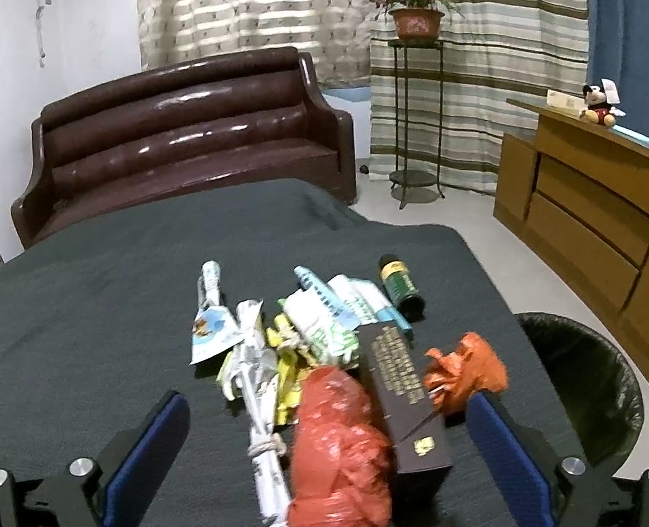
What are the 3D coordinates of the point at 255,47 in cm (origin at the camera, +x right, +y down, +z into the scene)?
(-44.7, -143.0, 190.9)

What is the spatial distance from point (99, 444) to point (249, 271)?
0.183m

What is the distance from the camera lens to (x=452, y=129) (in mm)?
1885

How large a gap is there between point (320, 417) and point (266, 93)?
221.3 cm

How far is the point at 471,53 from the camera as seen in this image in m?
1.612

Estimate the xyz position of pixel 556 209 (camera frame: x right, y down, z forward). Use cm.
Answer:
(95.3, -24.8, 118.1)

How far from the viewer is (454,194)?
2.030 meters

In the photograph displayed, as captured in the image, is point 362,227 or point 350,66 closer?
point 362,227

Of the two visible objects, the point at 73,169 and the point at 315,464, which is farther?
the point at 73,169

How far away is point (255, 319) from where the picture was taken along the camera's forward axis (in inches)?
8.15

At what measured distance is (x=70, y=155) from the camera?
1610 mm

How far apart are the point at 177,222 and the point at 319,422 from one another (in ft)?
1.290

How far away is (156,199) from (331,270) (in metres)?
1.474

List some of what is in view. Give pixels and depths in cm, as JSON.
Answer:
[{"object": "grey-clothed tabletop", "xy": [50, 330], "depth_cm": 23.4}, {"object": "red plastic bag", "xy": [341, 469], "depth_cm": 9.7}]

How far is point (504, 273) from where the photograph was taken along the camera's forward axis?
1.277 m

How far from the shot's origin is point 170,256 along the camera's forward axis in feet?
1.060

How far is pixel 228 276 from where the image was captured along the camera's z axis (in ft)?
0.926

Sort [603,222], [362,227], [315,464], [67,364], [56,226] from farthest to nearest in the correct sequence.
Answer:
1. [56,226]
2. [603,222]
3. [362,227]
4. [67,364]
5. [315,464]
